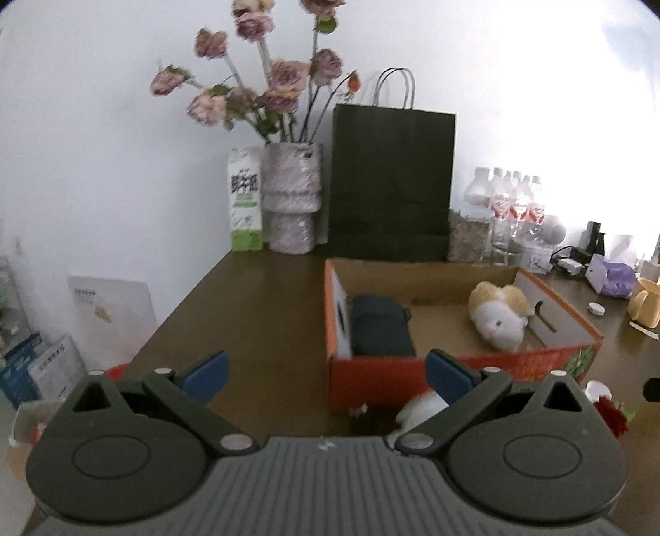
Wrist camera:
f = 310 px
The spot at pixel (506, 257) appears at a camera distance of sixty-two centimetres.
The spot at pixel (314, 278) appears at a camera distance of fifty-seven centimetres.
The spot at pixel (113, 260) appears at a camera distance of eighty-four centimetres.
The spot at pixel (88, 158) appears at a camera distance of seventy-one centimetres.
